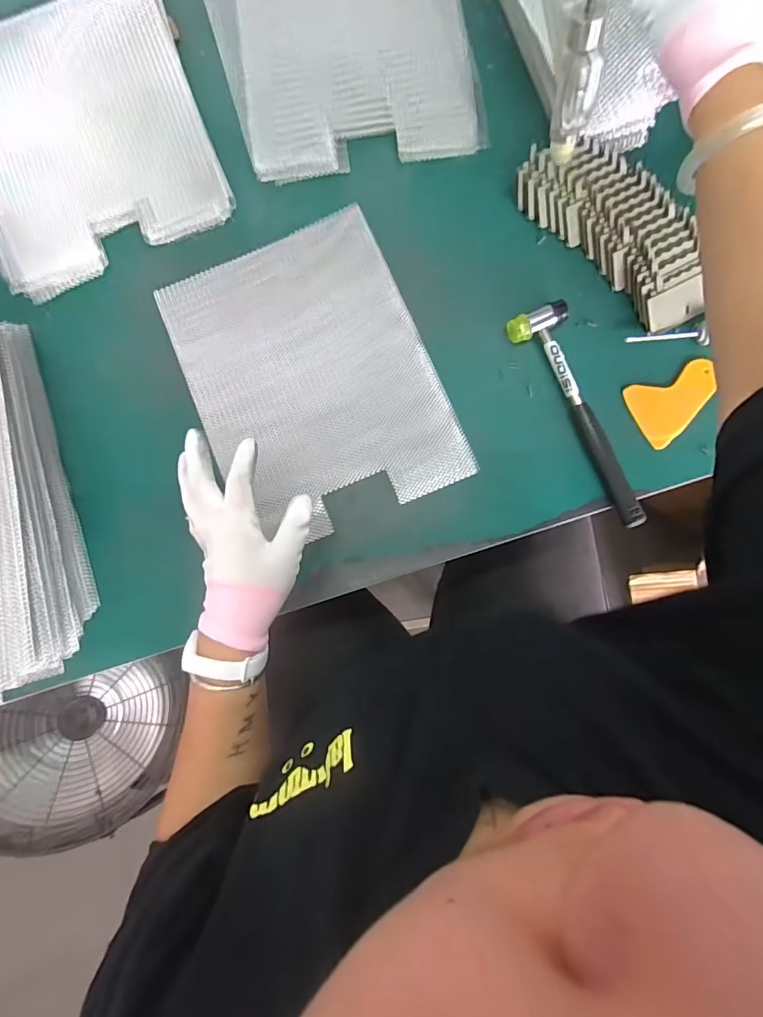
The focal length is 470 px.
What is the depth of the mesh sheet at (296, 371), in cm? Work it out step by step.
Opposite edges: (291, 233), (408, 503)
True size ~ 31.3 cm
Size in pixels = sqrt((408 - 291)**2 + (503 - 233)**2) = 294 px
Distance = focal length * true size / size in pixels = 470 * 31.3 / 294 = 50.0 cm
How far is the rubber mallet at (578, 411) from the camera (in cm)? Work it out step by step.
Opposite edges: (542, 306), (625, 526)
True size ~ 24.5 cm
Size in pixels = sqrt((625 - 542)**2 + (526 - 306)**2) = 235 px
Distance = focal length * true size / size in pixels = 470 * 24.5 / 235 = 49.0 cm
